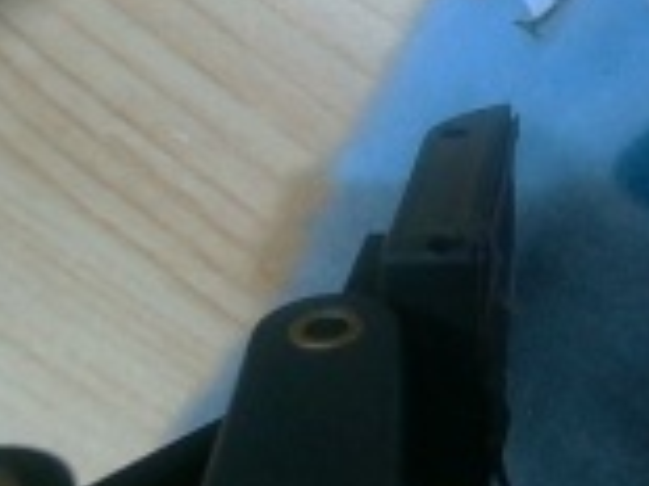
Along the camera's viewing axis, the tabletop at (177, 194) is 135 millimeters out.
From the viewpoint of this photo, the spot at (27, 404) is 131 millimeters away.
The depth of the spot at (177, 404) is 125 millimeters.
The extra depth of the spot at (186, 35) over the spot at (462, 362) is 70 millimeters.
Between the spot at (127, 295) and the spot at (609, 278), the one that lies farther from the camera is the spot at (127, 295).
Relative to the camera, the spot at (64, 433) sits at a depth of 128 millimeters.
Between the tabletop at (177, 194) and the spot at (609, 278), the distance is 65 millimeters.
